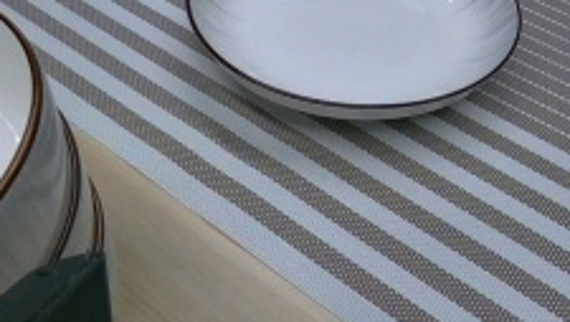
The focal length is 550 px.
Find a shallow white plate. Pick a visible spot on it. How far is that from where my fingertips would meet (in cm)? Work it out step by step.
Where the fingertips would meet: at (344, 270), depth ≈ 11.2 cm
Shallow white plate: at (358, 24), depth ≈ 32.7 cm
Ahead = object depth - fingertip depth = 32.7 - 11.2 = 21.5 cm
Right of the fingertips ≈ 2.6 cm
Down from the fingertips ≈ -13.4 cm
Distance = sqrt(ahead^2 + right^2 + down^2) = sqrt(21.5^2 + 2.6^2 + (-13.4)^2) = 25.5 cm
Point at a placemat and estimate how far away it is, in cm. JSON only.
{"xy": [437, 219], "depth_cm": 25.8}
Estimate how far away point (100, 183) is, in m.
0.26
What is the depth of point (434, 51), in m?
0.31
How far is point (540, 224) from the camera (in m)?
0.26
